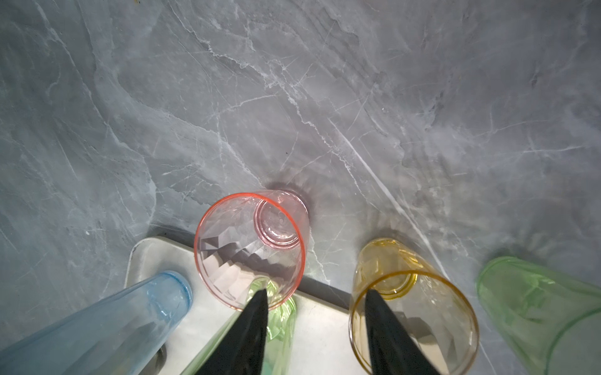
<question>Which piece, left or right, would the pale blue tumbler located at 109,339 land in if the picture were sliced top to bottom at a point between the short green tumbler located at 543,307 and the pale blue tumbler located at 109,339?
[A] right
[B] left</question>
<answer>[B]</answer>
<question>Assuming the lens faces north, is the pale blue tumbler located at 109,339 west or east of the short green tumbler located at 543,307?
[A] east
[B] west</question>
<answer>[B]</answer>
